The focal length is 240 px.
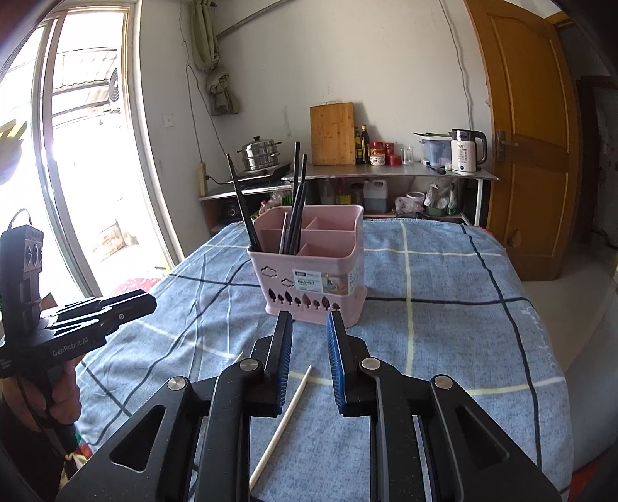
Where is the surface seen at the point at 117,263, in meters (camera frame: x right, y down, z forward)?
(-2.669, 0.058, 2.552)

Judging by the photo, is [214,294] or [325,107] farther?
[325,107]

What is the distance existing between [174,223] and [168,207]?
11.0 centimetres

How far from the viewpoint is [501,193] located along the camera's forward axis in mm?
982

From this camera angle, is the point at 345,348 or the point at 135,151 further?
the point at 135,151

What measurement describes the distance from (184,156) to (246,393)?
1.621 metres

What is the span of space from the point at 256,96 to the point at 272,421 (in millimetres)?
1902

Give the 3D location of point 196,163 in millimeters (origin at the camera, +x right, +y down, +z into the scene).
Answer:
(-753, -651, 1390)

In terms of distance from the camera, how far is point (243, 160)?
1.418 m

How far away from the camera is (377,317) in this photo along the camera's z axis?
0.313m

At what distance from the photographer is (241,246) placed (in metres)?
0.592

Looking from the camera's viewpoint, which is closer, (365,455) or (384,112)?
(365,455)

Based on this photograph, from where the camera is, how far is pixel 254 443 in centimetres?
18.0

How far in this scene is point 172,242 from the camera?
1.385m

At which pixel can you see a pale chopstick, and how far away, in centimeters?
(283,421), 20.0 centimeters

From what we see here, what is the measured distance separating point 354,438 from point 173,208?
59.37 inches

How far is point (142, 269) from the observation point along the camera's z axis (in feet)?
7.215

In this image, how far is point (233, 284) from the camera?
442 mm
